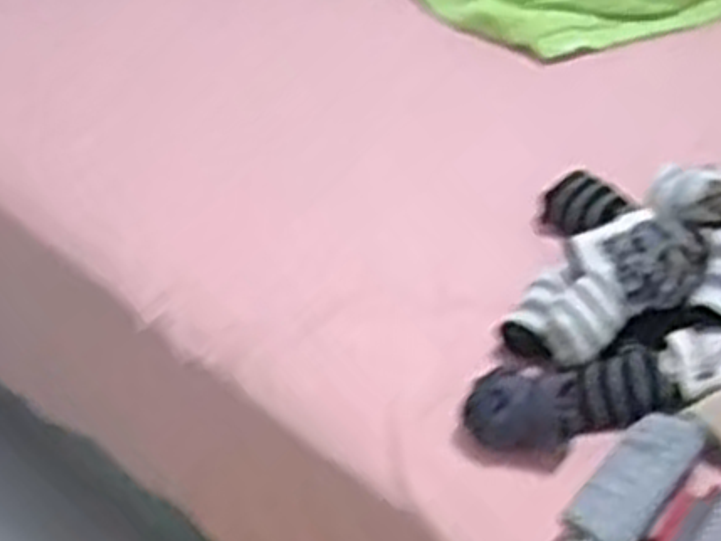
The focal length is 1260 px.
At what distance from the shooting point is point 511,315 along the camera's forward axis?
106.2 centimetres

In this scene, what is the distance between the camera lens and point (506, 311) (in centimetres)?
108.0

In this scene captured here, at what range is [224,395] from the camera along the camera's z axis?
3.722 feet

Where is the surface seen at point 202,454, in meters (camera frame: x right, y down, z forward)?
(-0.149, 0.177, 1.271)

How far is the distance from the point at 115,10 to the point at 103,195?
0.366 metres

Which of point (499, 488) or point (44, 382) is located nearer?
point (499, 488)

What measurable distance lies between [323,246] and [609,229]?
29.2 cm

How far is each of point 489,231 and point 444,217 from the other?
0.188 feet

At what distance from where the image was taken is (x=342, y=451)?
104.1 centimetres

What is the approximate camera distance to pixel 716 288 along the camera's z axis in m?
0.992

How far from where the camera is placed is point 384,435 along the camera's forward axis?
1.034 metres

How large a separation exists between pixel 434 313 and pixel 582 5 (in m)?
0.463

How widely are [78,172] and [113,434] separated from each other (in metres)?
0.297

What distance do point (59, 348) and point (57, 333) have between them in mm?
24

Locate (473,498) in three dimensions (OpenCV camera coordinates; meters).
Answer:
(0.089, 0.178, 0.998)

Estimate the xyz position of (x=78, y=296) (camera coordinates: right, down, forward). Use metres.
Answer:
(-0.268, 0.023, 1.269)

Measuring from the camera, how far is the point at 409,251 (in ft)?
3.927

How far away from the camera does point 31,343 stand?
1461mm

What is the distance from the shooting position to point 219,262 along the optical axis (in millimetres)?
1219
